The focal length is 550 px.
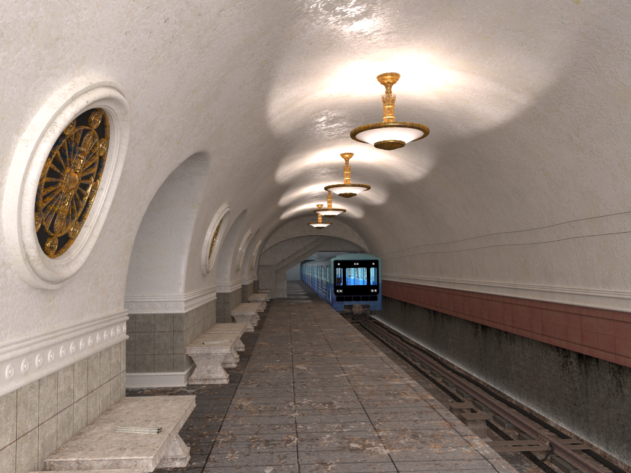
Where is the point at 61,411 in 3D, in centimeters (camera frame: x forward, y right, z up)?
(335, -155, -107)

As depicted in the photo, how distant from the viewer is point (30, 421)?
9.64 feet

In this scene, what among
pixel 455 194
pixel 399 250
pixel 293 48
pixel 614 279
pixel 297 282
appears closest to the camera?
pixel 293 48

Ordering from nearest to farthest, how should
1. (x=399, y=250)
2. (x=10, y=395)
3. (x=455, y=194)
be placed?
1. (x=10, y=395)
2. (x=455, y=194)
3. (x=399, y=250)

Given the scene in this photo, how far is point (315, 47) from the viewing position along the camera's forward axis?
550 centimetres

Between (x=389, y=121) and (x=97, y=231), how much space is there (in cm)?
436

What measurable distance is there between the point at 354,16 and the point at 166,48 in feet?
7.32

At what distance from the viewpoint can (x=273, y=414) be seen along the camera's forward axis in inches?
230

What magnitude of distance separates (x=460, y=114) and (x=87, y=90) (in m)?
6.21

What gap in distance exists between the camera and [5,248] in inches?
103

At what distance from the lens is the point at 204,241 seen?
8484 mm

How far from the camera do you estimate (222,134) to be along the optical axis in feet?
19.9

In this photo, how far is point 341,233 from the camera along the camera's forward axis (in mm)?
26204

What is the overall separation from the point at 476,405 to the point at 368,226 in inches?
504

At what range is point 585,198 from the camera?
7.14 meters

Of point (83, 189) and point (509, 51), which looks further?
point (509, 51)

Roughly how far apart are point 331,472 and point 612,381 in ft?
16.1

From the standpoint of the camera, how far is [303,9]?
4.56 meters

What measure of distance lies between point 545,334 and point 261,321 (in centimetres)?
895

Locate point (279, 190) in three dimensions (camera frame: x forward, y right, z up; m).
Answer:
(13.95, -0.92, 1.17)

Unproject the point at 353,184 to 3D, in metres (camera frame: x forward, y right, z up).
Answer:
(11.31, 0.78, 1.08)

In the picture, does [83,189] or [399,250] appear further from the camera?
[399,250]

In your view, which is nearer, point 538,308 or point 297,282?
point 538,308
